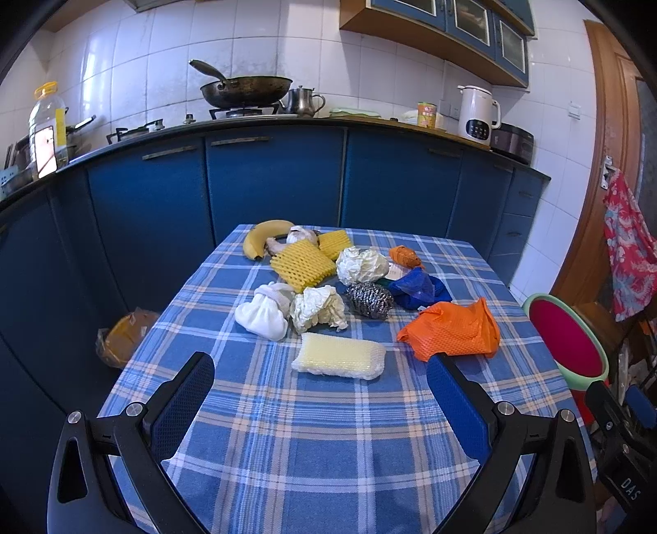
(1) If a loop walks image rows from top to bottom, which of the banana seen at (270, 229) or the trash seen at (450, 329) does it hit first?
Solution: the banana
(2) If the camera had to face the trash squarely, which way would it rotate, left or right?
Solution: right
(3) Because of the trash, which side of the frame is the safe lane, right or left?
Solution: left
